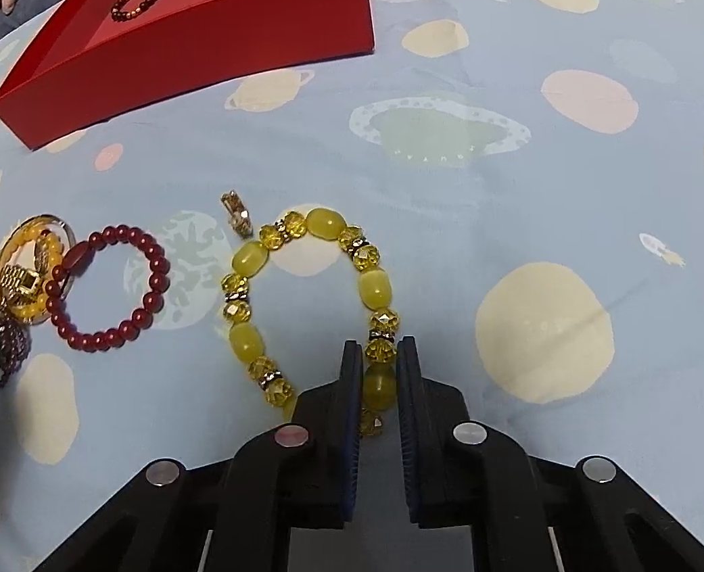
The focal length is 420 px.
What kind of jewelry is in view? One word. Bracelets
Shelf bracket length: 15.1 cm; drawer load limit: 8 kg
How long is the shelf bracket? 15.1 cm
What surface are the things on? They are on a light blue cloth printed with planets and other space shapes.
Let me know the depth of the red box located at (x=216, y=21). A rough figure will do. 0.16 m
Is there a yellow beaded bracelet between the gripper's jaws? Yes, part of a yellow beaded bracelet is between the jaws.
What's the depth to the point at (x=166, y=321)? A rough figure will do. 0.14 m
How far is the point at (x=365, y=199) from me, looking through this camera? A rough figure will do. 0.15 m
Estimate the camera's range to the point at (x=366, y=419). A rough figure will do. 0.12 m
